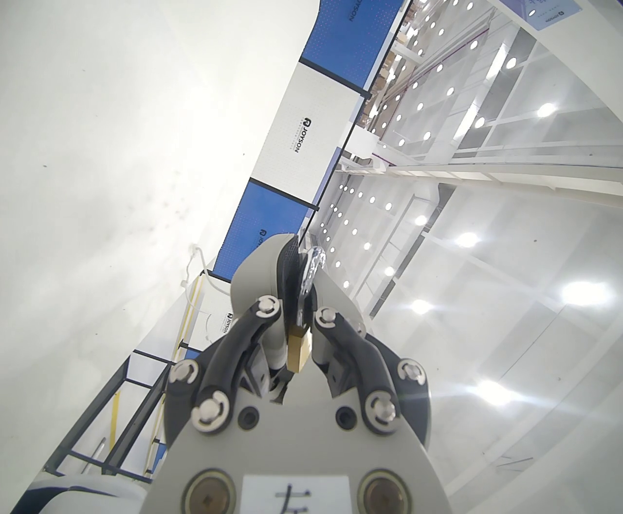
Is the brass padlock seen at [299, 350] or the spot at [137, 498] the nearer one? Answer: The brass padlock seen at [299, 350]
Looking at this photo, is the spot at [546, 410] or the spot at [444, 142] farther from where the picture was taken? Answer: The spot at [444, 142]
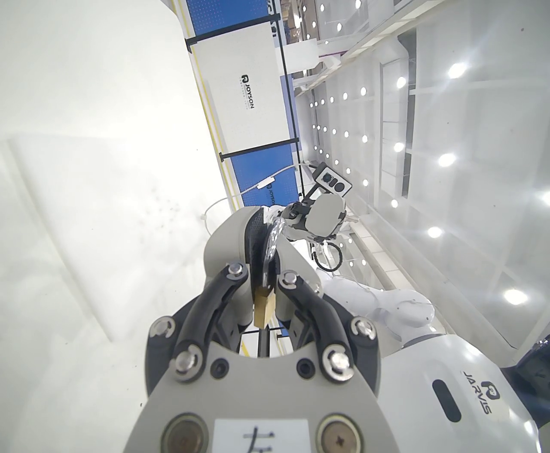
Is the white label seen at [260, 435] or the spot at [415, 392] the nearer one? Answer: The white label seen at [260, 435]
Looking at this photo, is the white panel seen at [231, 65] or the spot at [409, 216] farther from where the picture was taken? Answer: The spot at [409, 216]
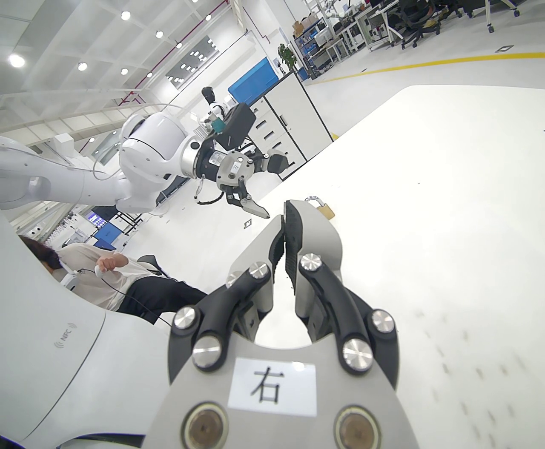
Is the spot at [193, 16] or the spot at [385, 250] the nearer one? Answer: The spot at [385, 250]
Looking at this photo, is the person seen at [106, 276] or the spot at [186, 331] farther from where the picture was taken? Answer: The person seen at [106, 276]
